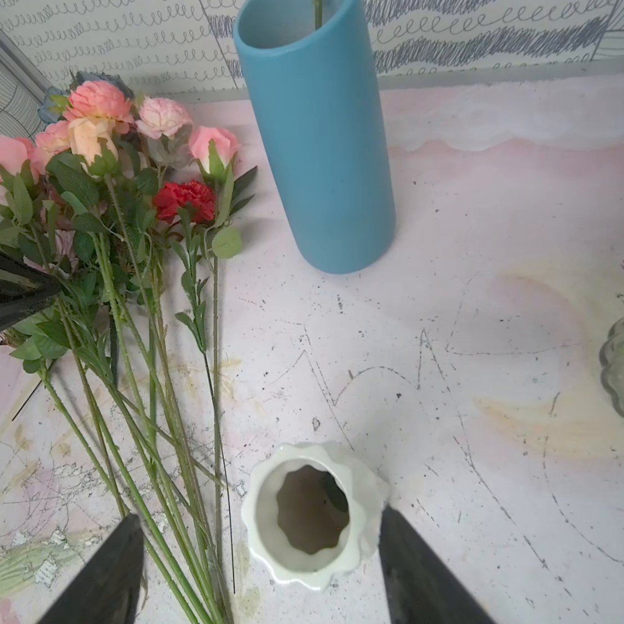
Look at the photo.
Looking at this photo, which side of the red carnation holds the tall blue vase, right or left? Right.
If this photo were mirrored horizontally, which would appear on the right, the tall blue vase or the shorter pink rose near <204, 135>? The shorter pink rose.
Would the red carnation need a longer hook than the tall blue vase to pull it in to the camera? Yes.
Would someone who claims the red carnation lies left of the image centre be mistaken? No.
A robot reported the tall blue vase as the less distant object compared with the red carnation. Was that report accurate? Yes.
